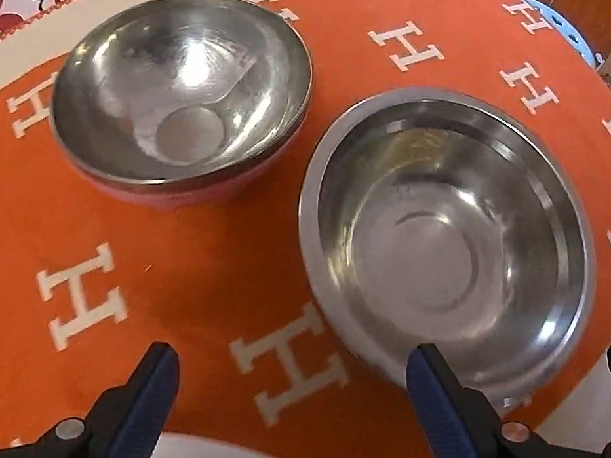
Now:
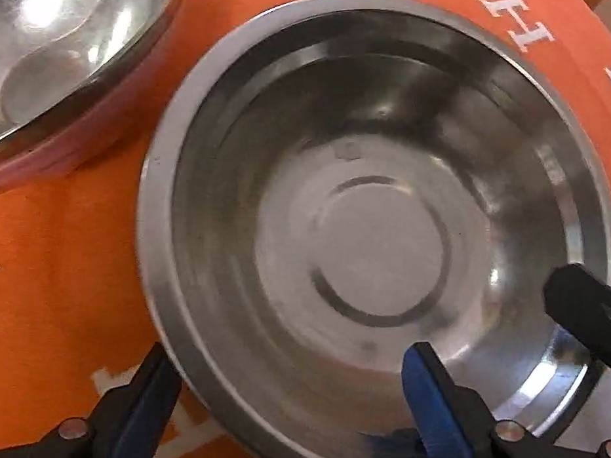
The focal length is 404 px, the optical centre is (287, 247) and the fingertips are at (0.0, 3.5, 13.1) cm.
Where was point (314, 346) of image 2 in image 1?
[387, 323]
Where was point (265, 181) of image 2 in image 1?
[354, 215]
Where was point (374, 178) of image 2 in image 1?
[425, 212]
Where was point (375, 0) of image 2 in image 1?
[428, 92]
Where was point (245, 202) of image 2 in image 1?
[343, 229]
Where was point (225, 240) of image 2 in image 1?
[333, 255]
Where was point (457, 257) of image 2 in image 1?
[482, 267]
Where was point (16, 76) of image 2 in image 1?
[170, 124]
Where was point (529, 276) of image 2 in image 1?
[534, 279]
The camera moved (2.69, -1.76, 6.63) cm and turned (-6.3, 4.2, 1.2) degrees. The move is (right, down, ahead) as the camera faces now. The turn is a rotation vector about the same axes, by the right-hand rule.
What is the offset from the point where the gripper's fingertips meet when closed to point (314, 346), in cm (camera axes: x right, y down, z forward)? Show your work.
Match in image 1: (387, 323)
Lens distortion: small
Corrected for the turn = (387, 323) rotated by (6.3, -4.2, -1.2) degrees = (356, 275)
Parallax in y = 275 − 346 = -71 px
Pixels from centre = 275 − 247 = 28 px
Depth = (focal length × move down − pixels from centre × move ahead) / parallax = (404 × (-1.76) − 28 × 6.63) / (-71) = (-711.04 − 185.64) / (-71) = -896.68 / (-71) = 12.6 cm
Right of the camera = (x − centre x) × depth / focal length = (314 − 287) × 12.6 / 404 = 0.8 cm
Down from the camera = (y − centre y) × depth / focal length = (346 − 247) × 12.6 / 404 = 3.1 cm
From the fingertips = (right, down, depth) − fingertips = (0.8, 3.1, 12.6) − (0.0, 3.5, 13.1) = (0.8, -0.4, -0.5) cm
Is that point where the fingertips would close? yes
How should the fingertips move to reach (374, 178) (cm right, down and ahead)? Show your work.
Match in image 1: (425, 212)
Lens distortion: too large to triangulate
Depth by eye ≈ 15.1 cm
Right of the camera = (x − centre x) × depth / focal length = (374 − 287) × 15.1 / 404 = 3.3 cm
Down from the camera = (y − centre y) × depth / focal length = (178 − 247) × 15.1 / 404 = -2.6 cm
From the fingertips = (right, down, depth) − fingertips = (3.3, -2.6, 15.1) − (0.0, 3.5, 13.1) = (3.3, -6.1, 2.0) cm
Is that point where the fingertips would close? no
